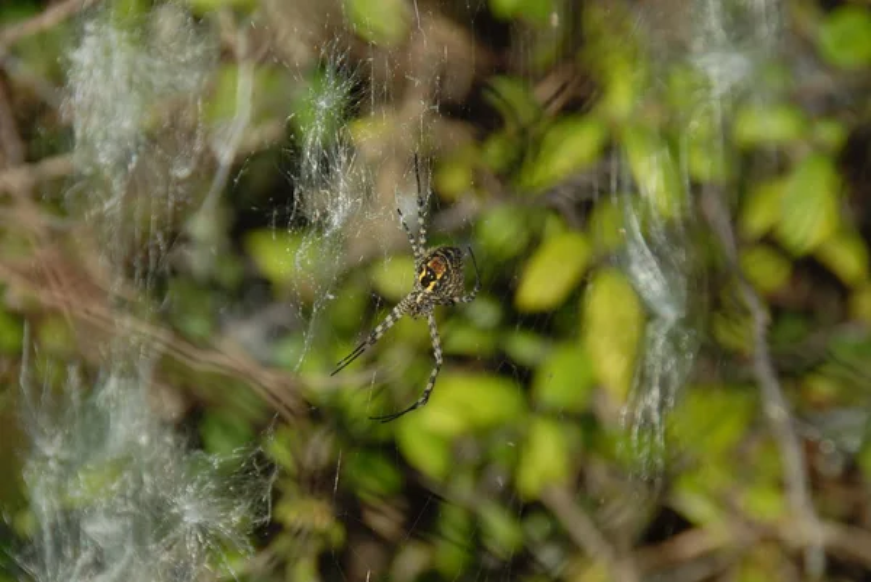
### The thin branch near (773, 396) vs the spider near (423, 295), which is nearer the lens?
spider

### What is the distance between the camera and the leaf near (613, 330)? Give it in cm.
29.3

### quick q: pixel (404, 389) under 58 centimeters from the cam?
Yes.

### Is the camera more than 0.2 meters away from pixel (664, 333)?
Yes.

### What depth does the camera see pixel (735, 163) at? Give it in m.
0.311

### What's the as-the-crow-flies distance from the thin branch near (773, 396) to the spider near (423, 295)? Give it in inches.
4.3

